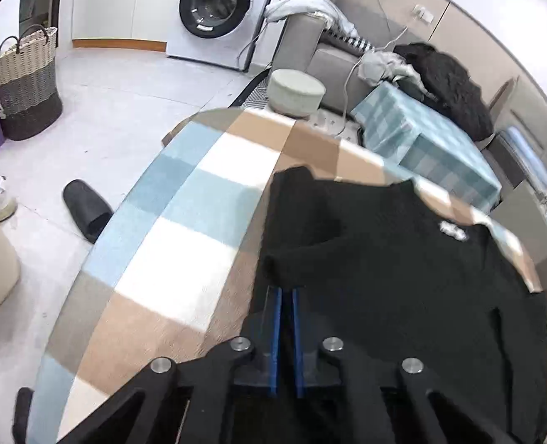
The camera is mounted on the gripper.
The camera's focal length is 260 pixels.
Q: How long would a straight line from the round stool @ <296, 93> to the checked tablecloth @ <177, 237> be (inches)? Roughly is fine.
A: 44 in
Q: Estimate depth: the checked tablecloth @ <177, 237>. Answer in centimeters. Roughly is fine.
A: 17 cm
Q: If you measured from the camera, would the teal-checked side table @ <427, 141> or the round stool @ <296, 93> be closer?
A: the teal-checked side table
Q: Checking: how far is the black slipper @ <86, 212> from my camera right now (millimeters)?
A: 585 mm
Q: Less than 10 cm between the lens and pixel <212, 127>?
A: no
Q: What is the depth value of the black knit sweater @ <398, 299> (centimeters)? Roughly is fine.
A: 18 cm
